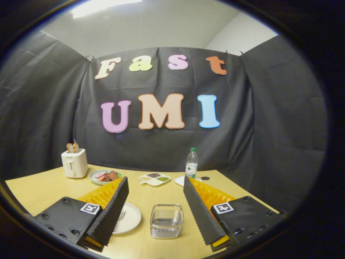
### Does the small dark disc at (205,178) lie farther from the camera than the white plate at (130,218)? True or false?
true

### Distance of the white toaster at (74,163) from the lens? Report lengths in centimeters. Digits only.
46.4

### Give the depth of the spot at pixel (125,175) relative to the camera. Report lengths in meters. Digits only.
0.622

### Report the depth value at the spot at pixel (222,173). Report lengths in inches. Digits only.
34.6

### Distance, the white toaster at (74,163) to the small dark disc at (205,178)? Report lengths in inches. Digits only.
30.4

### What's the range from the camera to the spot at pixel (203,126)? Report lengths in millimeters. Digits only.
898

